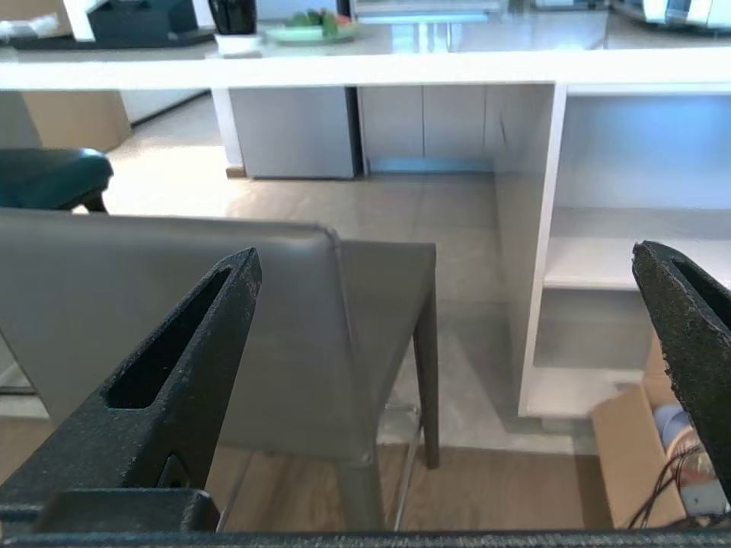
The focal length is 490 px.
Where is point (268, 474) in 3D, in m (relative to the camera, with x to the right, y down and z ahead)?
(-0.213, 0.446, 1.103)

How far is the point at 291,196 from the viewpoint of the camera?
8.130 feet

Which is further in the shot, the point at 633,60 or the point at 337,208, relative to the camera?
the point at 337,208

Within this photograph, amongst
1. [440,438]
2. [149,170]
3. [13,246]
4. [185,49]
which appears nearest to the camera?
[13,246]

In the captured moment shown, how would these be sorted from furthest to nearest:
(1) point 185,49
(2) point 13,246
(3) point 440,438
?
(3) point 440,438
(1) point 185,49
(2) point 13,246

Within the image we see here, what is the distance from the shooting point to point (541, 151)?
0.825m

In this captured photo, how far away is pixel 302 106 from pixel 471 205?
977mm

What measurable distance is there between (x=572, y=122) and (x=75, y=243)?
955mm

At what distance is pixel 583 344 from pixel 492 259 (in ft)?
2.134

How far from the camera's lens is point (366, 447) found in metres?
0.475

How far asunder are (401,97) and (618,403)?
1885mm

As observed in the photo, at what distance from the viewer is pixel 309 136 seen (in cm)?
252.8

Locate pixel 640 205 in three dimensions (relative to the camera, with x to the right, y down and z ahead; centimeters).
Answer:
(63.2, -15.9, 106.8)

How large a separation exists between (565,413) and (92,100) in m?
3.351

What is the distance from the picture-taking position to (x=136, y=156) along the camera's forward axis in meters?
3.306

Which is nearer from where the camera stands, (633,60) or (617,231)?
(633,60)

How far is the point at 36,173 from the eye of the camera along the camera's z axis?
110.1 centimetres

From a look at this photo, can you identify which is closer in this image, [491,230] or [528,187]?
[528,187]

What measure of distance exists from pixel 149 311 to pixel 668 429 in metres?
0.915

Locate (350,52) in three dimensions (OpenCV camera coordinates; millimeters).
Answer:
(-21, -337, 749)

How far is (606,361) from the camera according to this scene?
1126 mm

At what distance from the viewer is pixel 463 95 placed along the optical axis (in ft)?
7.666

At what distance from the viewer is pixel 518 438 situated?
1.103 metres
